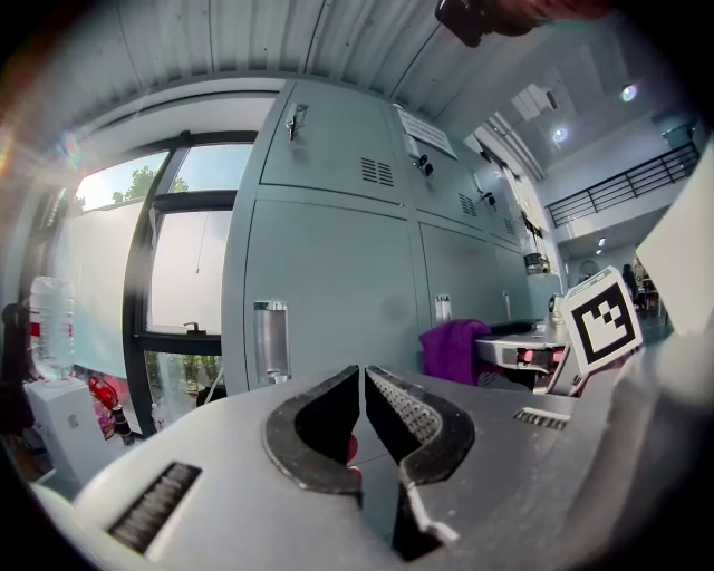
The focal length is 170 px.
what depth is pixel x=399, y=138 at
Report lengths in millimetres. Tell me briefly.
353 millimeters, roughly.
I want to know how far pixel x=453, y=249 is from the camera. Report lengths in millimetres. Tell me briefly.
Depth: 337 millimeters.
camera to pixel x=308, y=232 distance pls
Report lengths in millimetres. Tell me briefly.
I'd estimate 231 millimeters.
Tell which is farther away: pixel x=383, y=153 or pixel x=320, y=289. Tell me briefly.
That would be pixel x=383, y=153.
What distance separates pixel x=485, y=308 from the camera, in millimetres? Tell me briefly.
Its depth is about 351 millimeters.
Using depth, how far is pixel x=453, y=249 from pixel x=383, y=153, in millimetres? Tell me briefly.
roughly 265 millimeters
